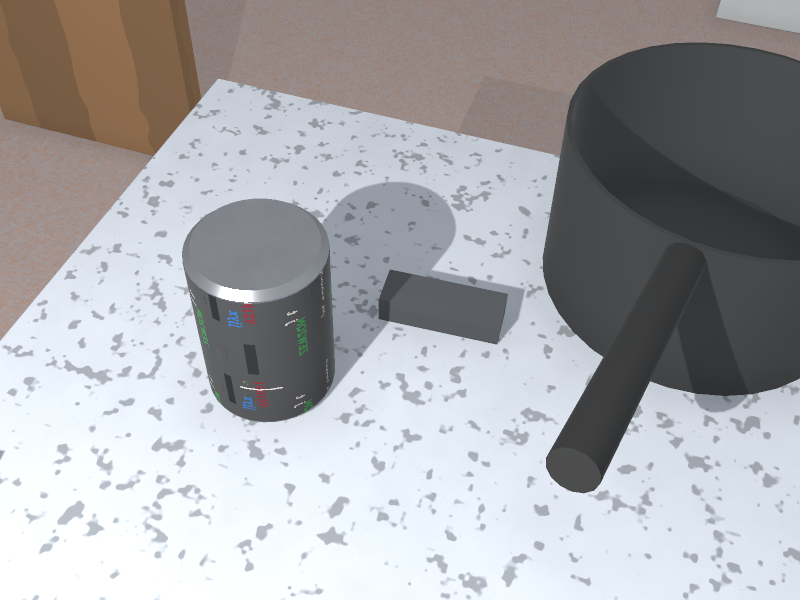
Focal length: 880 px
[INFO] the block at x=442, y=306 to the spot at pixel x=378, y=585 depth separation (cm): 10
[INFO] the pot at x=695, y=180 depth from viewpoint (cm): 64
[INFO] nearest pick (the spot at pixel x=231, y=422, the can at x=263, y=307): can at x=263, y=307
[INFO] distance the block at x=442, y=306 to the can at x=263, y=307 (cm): 15
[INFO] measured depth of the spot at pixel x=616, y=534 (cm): 46
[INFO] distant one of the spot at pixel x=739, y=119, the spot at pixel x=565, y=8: spot at pixel x=565, y=8
